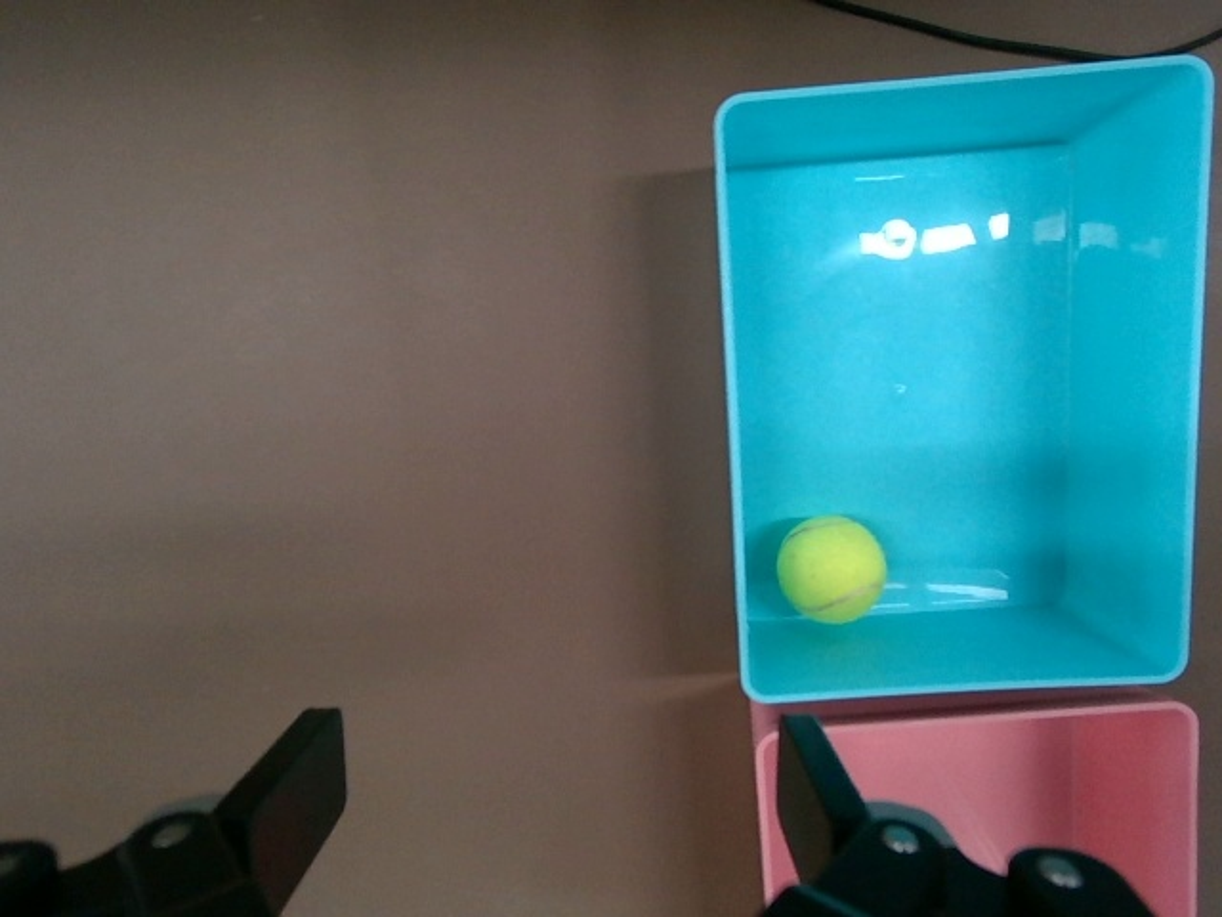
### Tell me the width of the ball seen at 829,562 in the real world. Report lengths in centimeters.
6.4 centimeters

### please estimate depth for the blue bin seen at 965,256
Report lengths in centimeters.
46.8 centimeters

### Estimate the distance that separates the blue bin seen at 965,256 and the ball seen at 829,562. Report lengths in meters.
0.215 meters

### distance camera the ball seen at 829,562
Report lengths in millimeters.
441 millimeters

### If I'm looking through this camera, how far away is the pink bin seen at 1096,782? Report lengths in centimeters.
48.4 centimeters

